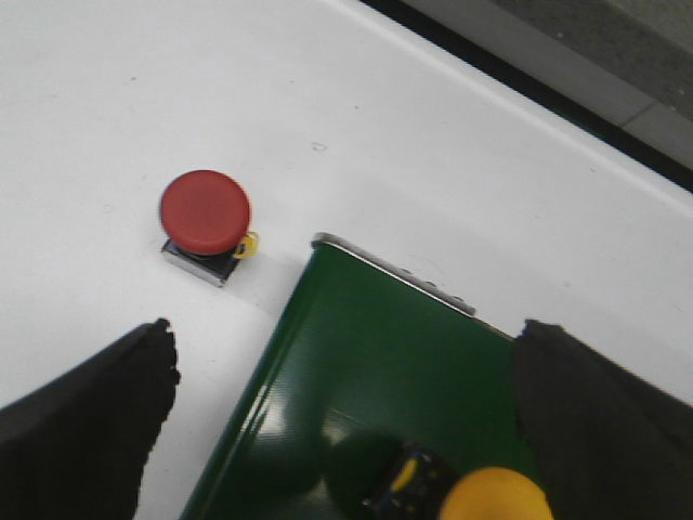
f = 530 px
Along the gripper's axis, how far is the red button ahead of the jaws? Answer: 12.4 cm from the fingertips.
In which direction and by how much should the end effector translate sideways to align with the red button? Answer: From here, 5.9 cm left.
